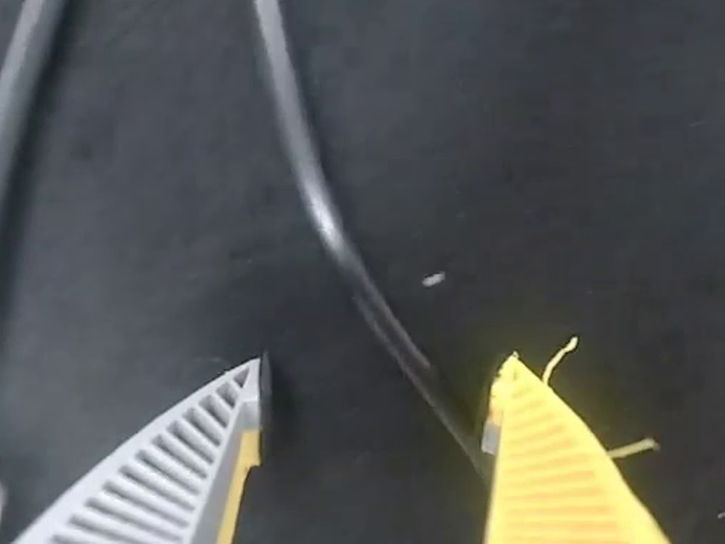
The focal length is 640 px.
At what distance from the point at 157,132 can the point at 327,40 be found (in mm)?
32

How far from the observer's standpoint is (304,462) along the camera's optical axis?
4.60 inches

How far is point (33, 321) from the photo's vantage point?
106mm

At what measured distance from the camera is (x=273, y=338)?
11.3 cm

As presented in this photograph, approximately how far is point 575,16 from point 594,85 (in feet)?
0.04

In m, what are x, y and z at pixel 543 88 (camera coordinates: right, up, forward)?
(0.031, 0.031, 0.114)

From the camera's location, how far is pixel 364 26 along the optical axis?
0.11 m

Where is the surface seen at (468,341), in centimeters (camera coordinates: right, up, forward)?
(1.9, -1.3, 11.9)

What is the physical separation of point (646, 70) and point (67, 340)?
10.9 centimetres

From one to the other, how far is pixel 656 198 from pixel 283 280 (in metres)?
0.07

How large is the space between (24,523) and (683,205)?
131 mm

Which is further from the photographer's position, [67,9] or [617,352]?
[617,352]

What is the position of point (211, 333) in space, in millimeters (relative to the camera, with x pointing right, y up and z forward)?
(-26, -11, 111)

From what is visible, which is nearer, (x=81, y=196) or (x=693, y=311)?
(x=81, y=196)

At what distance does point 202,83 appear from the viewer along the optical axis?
10.5 cm

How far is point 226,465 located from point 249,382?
16mm

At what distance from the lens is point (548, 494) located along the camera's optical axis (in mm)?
91

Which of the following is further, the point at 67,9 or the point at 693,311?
the point at 693,311

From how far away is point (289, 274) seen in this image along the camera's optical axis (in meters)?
0.11

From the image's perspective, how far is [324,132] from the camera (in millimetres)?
109

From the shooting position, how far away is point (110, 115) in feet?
0.34
